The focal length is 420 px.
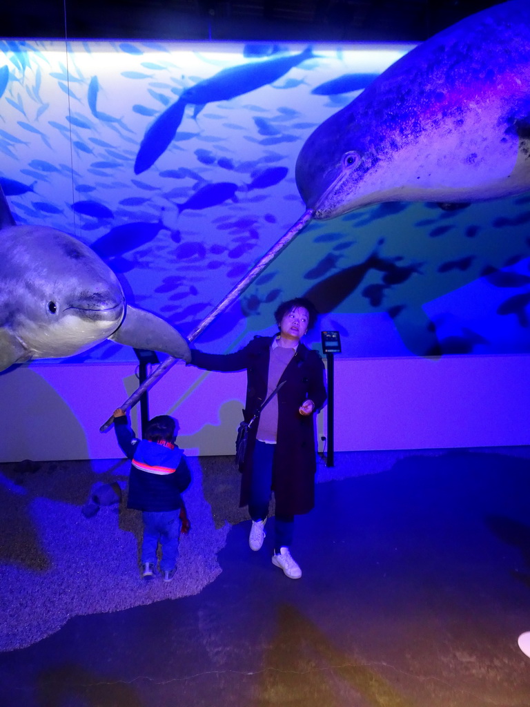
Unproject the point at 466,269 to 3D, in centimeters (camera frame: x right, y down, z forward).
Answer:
(212, -88, 446)

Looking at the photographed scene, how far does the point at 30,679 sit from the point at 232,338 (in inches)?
125

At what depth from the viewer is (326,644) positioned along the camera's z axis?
1.96 meters

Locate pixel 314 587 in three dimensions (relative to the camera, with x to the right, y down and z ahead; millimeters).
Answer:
(274, 1299, 2357)

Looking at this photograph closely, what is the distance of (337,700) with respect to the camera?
1691 mm

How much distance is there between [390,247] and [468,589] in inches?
124

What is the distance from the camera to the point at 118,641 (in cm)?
197

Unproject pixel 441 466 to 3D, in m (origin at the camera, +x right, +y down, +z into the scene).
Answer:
(1.60, 1.02, 3.85)

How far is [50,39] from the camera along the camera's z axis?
3.59 metres

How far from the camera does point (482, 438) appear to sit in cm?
434

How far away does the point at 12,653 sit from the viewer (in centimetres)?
190

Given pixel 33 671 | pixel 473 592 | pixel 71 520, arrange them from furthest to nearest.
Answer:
pixel 71 520 > pixel 473 592 > pixel 33 671

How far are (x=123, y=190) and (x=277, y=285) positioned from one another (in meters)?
1.78

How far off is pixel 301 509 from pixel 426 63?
217 centimetres

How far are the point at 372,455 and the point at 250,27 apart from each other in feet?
12.9

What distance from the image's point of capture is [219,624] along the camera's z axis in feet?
6.82

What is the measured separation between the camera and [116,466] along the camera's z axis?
397cm

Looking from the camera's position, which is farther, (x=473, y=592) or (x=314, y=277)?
(x=314, y=277)

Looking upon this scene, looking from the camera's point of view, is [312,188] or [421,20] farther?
[421,20]

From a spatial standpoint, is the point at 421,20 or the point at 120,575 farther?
the point at 421,20

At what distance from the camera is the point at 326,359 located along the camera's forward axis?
13.7 ft

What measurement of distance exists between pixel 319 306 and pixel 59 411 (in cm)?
276

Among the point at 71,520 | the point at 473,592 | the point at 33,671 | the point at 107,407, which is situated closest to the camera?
the point at 33,671
